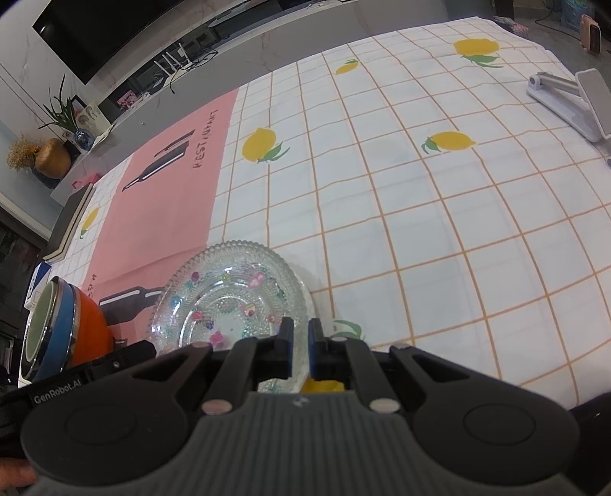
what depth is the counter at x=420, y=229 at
roughly 19.8 cm
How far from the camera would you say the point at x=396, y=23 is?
roughly 102.4 cm
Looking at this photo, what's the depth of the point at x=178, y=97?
roughly 133.3 cm
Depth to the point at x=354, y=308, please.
roughly 19.1 cm
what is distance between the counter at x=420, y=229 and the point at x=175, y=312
roughly 19.8 cm
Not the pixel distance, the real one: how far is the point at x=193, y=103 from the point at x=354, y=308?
roughly 163.7 cm
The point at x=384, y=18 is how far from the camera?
roughly 100.8 cm
